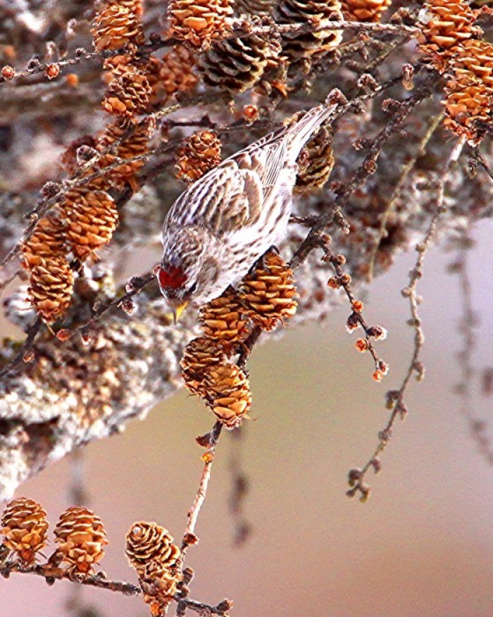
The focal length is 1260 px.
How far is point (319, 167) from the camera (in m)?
0.457
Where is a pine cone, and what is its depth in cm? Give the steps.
Location: (238, 62)
Opposite edges: (202, 75), (280, 46)
Size in pixels = √((280 − 202)² + (75 − 46)²) = 83 px
Physical size ≈ 3.0 cm
Distance = focal length × physical size ÷ size in pixels = 1260 × 3.0 ÷ 83 = 45.5 cm
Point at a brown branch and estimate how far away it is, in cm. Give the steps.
Location: (420, 339)
Opposite edges: (366, 499), (459, 141)
Size in pixels = √((459 − 366)² + (499 − 141)²) = 370 px
Physical size ≈ 13.6 cm
Distance = focal length × physical size ÷ size in pixels = 1260 × 13.6 ÷ 370 = 46.3 cm
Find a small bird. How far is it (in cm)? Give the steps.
Location: (232, 215)
Opposite edges: (166, 299), (320, 105)
Size in pixels = √((320 − 166)² + (299 − 105)²) = 248 px
Physical size ≈ 10.1 cm
Distance = focal length × physical size ÷ size in pixels = 1260 × 10.1 ÷ 248 = 51.3 cm
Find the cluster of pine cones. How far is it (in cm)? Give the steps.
Location: (230, 335)
Opposite edges: (205, 401), (277, 253)
Size in pixels = √((277 − 205)² + (401 − 253)²) = 165 px
Physical size ≈ 5.8 cm
Distance = focal length × physical size ÷ size in pixels = 1260 × 5.8 ÷ 165 = 44.3 cm
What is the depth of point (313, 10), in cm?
44.2
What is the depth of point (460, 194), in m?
0.674
